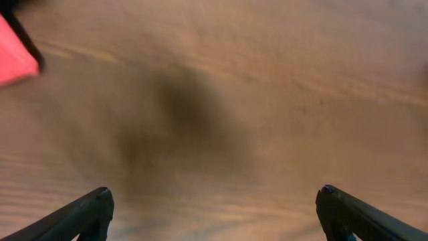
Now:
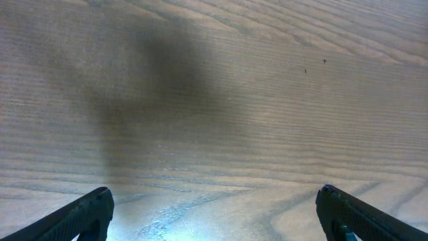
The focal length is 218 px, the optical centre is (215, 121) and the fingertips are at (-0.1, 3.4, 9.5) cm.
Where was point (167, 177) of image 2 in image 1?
[183, 206]
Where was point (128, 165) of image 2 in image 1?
[150, 195]
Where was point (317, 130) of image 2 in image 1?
[319, 164]
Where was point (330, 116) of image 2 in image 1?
[330, 151]
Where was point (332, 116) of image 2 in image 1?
[333, 151]
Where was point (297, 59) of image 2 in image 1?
[296, 101]
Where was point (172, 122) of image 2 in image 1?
[187, 157]
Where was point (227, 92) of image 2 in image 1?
[234, 130]
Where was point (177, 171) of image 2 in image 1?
[192, 200]
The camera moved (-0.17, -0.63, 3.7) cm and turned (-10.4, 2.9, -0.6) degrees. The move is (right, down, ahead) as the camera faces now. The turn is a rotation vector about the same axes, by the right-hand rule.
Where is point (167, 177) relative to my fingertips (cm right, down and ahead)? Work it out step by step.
Same point in image 1: (183, 206)
Lens distortion: small
Corrected for the turn = (183, 206) rotated by (10.4, -2.9, 0.6) degrees = (173, 163)
Parallax in y = 163 - 177 = -14 px
Pixels from centre = 163 - 121 = 42 px
Depth = (focal length × move down - pixels from centre × move ahead) / parallax = (218 × (-0.63) - 42 × 3.7) / (-14) = (-137.34 - 155.4) / (-14) = -292.74 / (-14) = 20.9 cm
Right of the camera = (x - centre x) × depth / focal length = (167 - 215) × 20.9 / 218 = -4.6 cm
Down from the camera = (y - centre y) × depth / focal length = (177 - 121) × 20.9 / 218 = 5.4 cm
Offset = (right, down, depth) - fingertips = (-4.6, 5.4, 20.9) - (-0.1, 3.4, 9.5) = (-4.5, 2.0, 11.4) cm
Would closing now pinch that exact spot? no
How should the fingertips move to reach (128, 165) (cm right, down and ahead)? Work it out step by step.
Same point in image 1: (150, 195)
Lens distortion: small
Corrected for the turn = (150, 195) rotated by (10.4, -2.9, 0.6) degrees = (140, 153)
Parallax in x = 140 - 128 = 12 px
Pixels from centre = 140 - 215 = -75 px
Depth = (focal length × move right - pixels from centre × move ahead) / parallax = (218 × (-0.17) - (-75) × 3.7) / 12 = (-37.06 - (-277.5)) / 12 = 240.44 / 12 = 20.0 cm
Right of the camera = (x - centre x) × depth / focal length = (128 - 215) × 20.0 / 218 = -8.0 cm
Down from the camera = (y - centre y) × depth / focal length = (165 - 121) × 20.0 / 218 = 4.0 cm
Offset = (right, down, depth) - fingertips = (-8.0, 4.0, 20.0) - (-0.1, 3.4, 9.5) = (-7.9, 0.6, 10.5) cm
Would closing now pinch that exact spot? no
